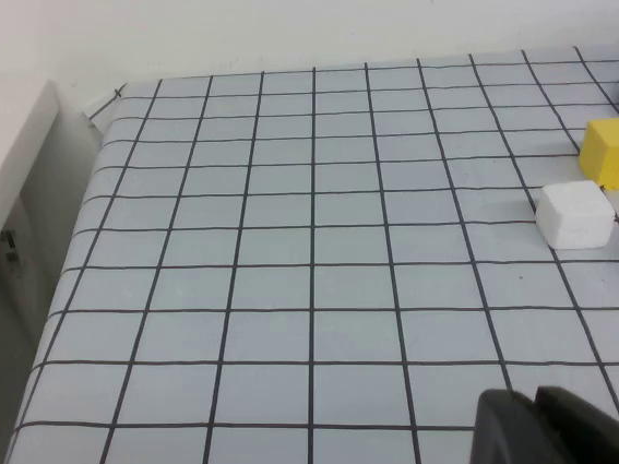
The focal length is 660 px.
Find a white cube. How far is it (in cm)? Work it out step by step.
Position in the image: (573, 210)
Opposite edges: (575, 181), (575, 248)
Size in the image = 248 - 181 = 67 px
Physical size ≈ 4.2 cm
Distance = focal length · physical size / size in the image = 660 · 4.2 / 67 = 41.4 cm
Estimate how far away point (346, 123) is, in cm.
54.5
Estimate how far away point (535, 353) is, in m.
0.342
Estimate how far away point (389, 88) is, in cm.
58.9
